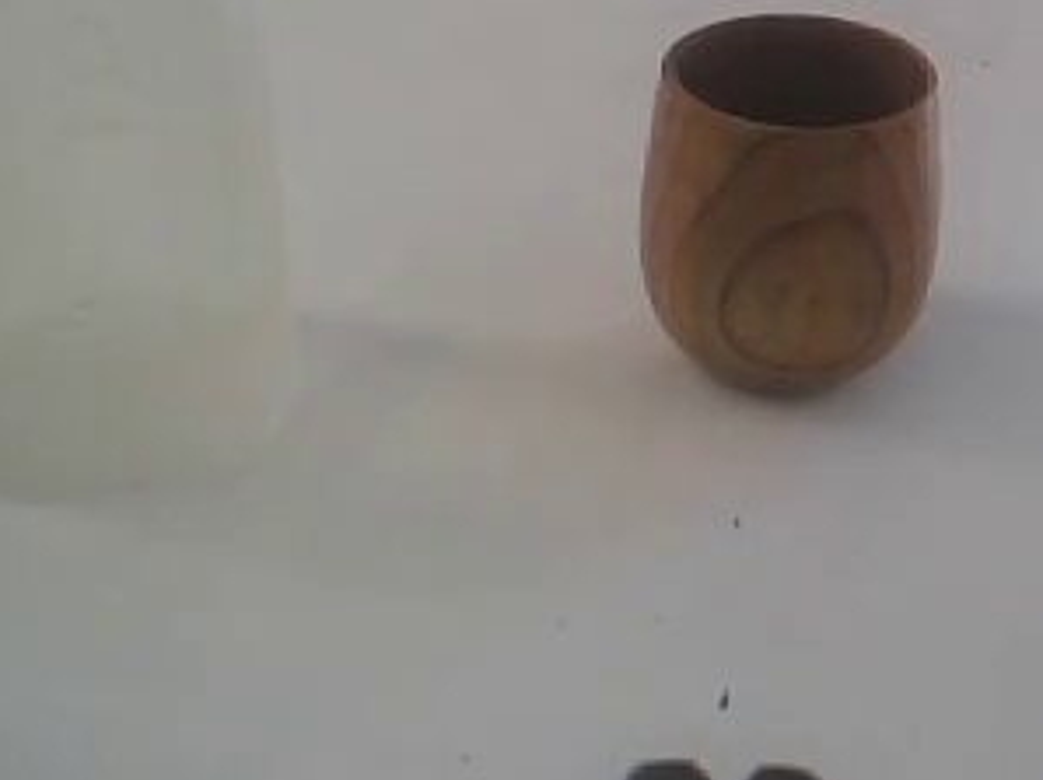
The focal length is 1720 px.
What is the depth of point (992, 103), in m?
0.645
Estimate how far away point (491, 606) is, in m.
0.401
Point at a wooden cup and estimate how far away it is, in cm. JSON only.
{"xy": [792, 187], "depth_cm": 41.7}
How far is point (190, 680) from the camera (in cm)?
37.8
